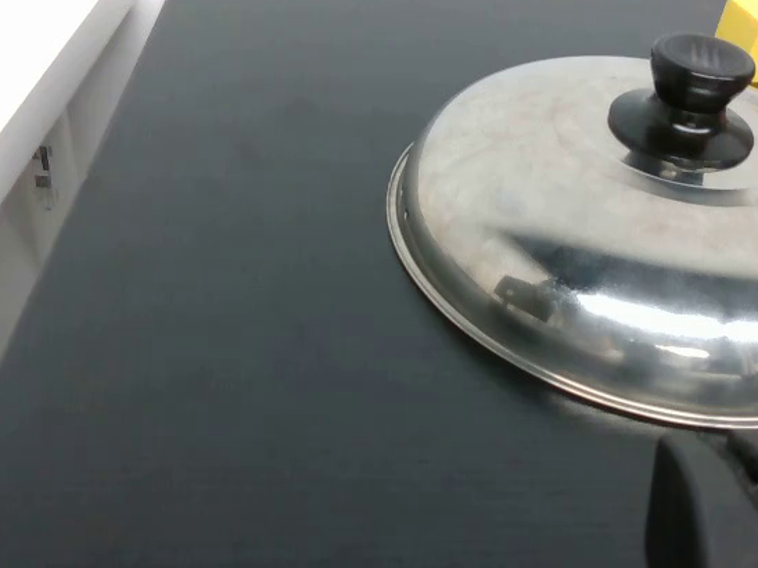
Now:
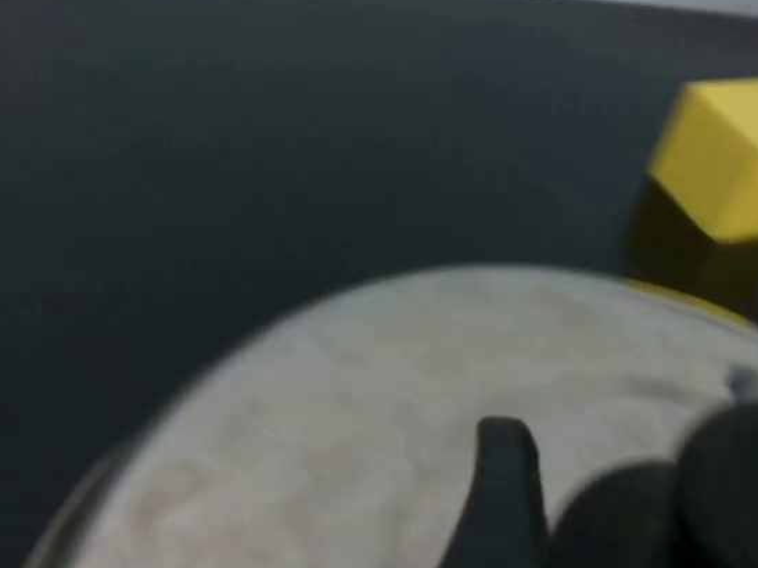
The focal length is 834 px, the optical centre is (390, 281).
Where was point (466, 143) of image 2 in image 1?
[587, 35]
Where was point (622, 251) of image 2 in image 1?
hidden
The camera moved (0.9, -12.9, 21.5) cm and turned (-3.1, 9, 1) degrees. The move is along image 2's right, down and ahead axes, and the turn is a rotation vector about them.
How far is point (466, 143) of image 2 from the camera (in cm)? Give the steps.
Match in image 1: (587, 35)
Lens distortion: small
Without the rotation = (587, 35) rotated by (3.1, -9, -1) degrees = (450, -11)
Shift in y = -11 − 143 = -154 px
Pixels from centre = -11 − 281 = -292 px
Depth = (focal length × move down − pixels from centre × move ahead) ÷ shift = (834 × (-12.9) − (-292) × 21.5) ÷ (-154) = (-10758.6 − (-6278)) ÷ (-154) = -4480.6 ÷ (-154) = 29.1 cm
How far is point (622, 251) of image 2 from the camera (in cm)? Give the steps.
Match in image 1: hidden, so can't triangulate
Estimated depth ≈ 27.0 cm
